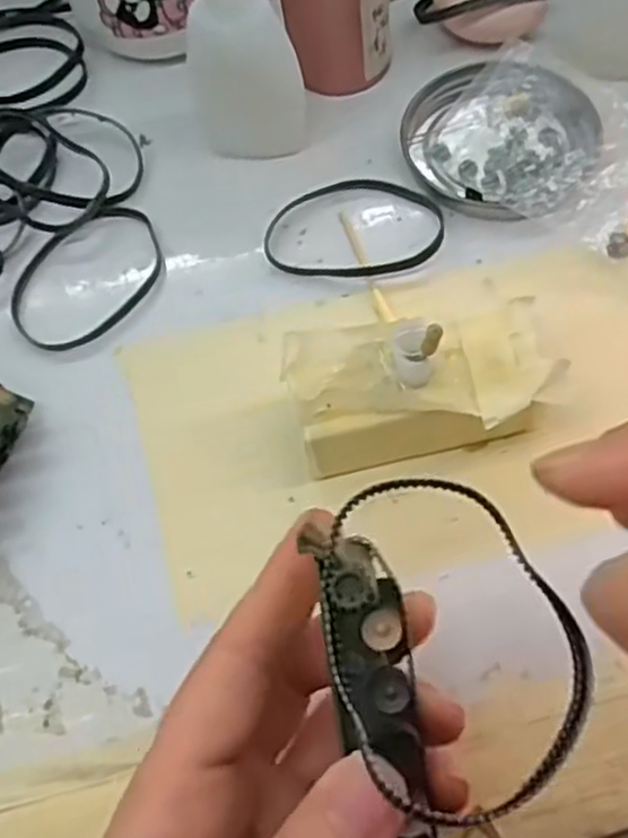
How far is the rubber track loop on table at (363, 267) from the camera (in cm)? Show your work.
Endpoints: (264, 233), (445, 232)
Physical size ≈ 7.2 cm
Size in the image = sqrt((445 - 264)^2 + (233 - 232)^2) = 181 px
Focal length ≈ 840 px
Distance from the camera = focal length * physical size / size in the image = 840 * 7.2 / 181 = 33.4 cm
